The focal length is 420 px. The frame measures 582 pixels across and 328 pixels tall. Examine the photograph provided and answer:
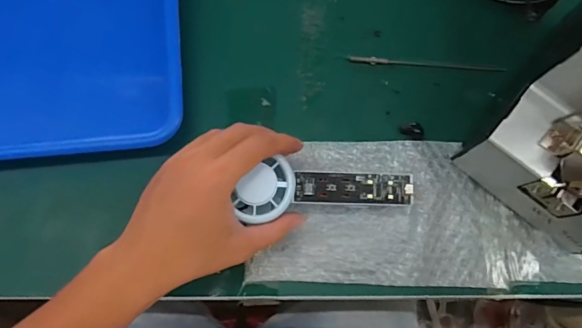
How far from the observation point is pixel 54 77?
0.498 meters

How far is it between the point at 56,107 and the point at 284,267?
34.1cm

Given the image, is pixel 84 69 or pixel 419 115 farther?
pixel 84 69

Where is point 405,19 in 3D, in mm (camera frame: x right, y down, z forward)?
(112, -142, 418)

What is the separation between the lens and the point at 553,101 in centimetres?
29.6

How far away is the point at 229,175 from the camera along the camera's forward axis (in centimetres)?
27.5

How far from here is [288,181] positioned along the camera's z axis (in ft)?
1.031

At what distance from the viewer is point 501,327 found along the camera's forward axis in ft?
3.176

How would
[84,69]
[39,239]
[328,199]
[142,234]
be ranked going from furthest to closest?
[84,69]
[39,239]
[328,199]
[142,234]

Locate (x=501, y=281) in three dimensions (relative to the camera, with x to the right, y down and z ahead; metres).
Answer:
(0.177, 0.099, 0.357)

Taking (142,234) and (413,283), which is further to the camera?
(413,283)

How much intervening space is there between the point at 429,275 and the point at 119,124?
404 mm

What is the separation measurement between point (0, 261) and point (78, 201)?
3.21 inches

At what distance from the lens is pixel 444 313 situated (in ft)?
3.358

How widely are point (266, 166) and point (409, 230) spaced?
0.140 meters

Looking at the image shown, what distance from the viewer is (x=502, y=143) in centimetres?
30.2

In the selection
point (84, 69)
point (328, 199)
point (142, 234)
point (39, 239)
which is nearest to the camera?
point (142, 234)

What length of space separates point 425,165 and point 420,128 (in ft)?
0.110

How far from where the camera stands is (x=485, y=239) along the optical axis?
36.4 cm

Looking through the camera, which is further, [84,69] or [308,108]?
[84,69]

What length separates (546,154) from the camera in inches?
11.78

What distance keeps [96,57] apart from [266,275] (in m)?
0.357

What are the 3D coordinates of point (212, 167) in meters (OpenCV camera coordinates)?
(-0.051, 0.002, 0.275)
